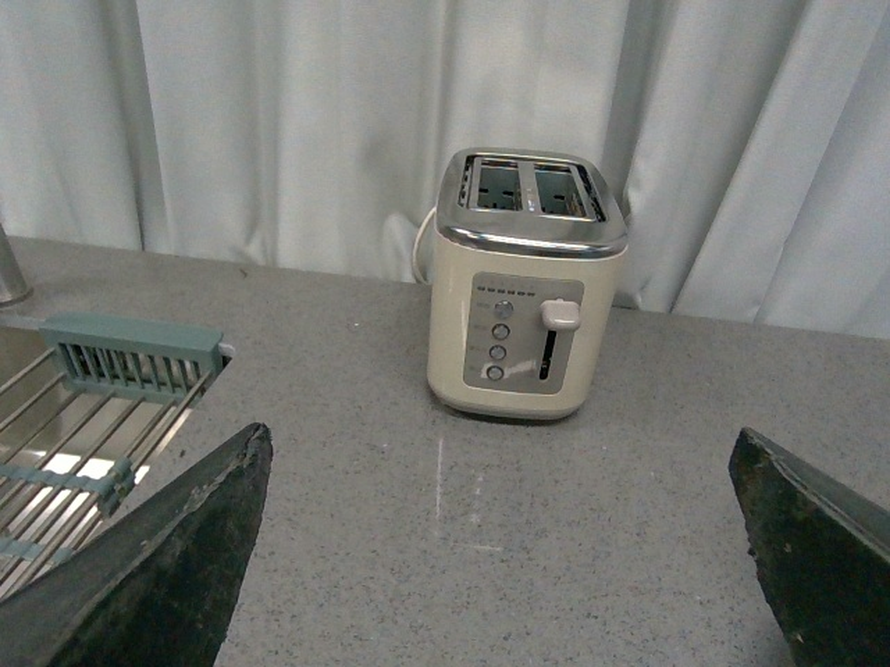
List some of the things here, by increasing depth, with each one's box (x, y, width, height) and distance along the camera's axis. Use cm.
- cream toaster: [427, 149, 200, 271]; 40.0 cm
- metal sink: [0, 327, 197, 272]; 51.6 cm
- metal dish rack: [0, 314, 224, 285]; 54.7 cm
- white curtain: [0, 0, 890, 338]; 57.3 cm

